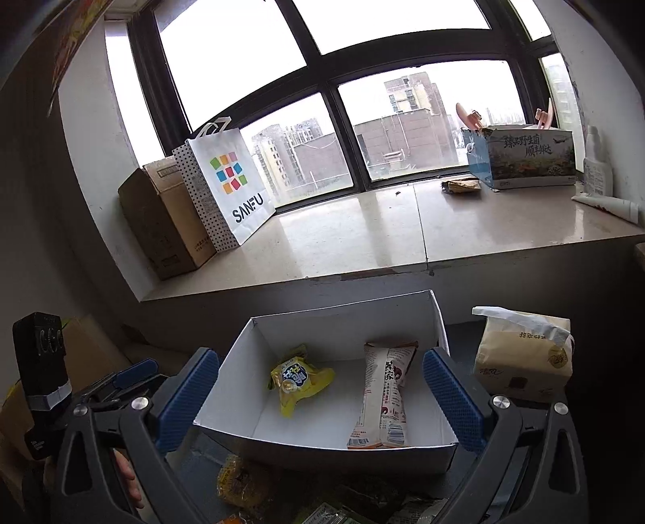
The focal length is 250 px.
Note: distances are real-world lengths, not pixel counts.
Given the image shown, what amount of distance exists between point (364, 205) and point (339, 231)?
17.4 cm

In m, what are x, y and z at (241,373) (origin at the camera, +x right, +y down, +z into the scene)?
(-0.117, 0.143, 0.346)

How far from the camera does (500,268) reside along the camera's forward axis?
30.1cm

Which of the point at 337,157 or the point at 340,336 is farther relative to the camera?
the point at 337,157

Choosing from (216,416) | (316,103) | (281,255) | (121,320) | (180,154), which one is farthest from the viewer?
(121,320)

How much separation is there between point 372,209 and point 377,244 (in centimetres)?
22.3

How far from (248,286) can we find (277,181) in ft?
2.091

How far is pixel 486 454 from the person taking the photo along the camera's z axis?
0.138 ft

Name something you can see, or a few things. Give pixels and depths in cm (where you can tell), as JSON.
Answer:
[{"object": "yellow snack bag", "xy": [298, 379], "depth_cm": 34.4}, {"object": "bottle", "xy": [597, 169]}, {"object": "tissue pack", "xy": [524, 359], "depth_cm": 19.8}, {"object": "white printed snack bag", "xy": [385, 393], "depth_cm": 27.2}]

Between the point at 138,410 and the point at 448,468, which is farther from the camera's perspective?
the point at 448,468

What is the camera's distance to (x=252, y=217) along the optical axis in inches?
34.24

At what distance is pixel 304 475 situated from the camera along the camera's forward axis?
250 mm

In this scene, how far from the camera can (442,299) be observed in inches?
14.47

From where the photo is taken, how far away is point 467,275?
32.9 centimetres

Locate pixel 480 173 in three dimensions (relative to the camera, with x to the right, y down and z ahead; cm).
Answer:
(46.6, -30.3, 55.4)

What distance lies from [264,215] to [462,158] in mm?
778

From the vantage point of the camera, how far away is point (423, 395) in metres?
0.296

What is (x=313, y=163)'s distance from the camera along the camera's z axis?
2.905 ft
